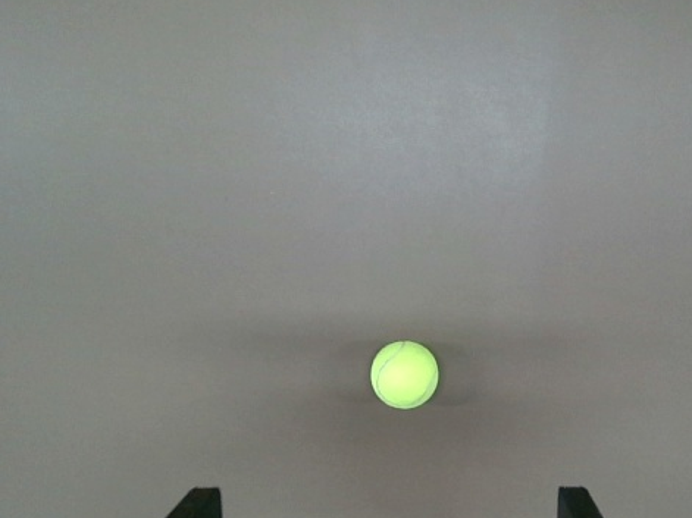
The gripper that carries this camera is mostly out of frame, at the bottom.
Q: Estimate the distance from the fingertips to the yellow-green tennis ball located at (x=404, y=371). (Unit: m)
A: 0.369
